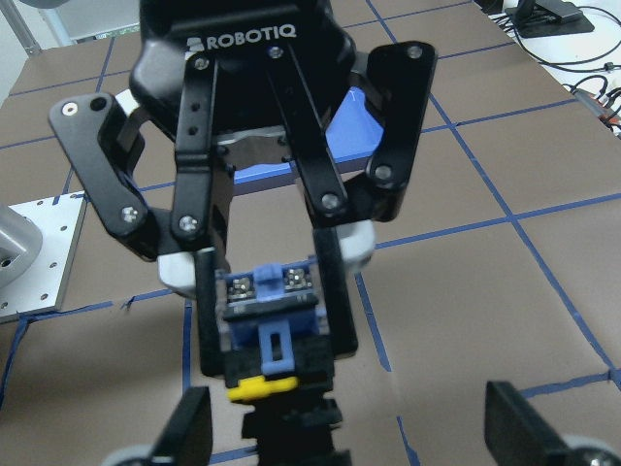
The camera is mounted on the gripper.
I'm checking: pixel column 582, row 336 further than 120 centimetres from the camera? no
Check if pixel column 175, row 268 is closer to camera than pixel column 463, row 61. yes
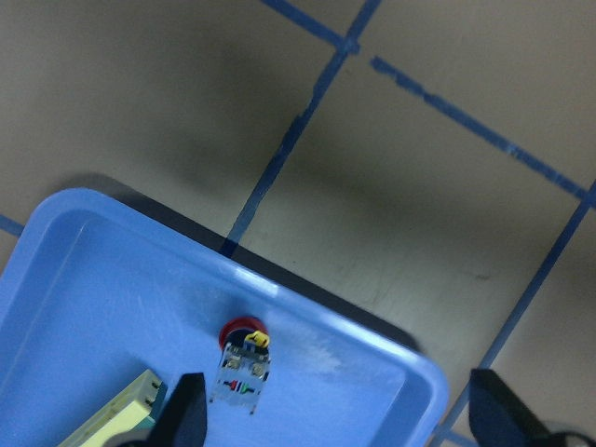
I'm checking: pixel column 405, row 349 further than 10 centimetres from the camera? yes
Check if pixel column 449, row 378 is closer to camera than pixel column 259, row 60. no
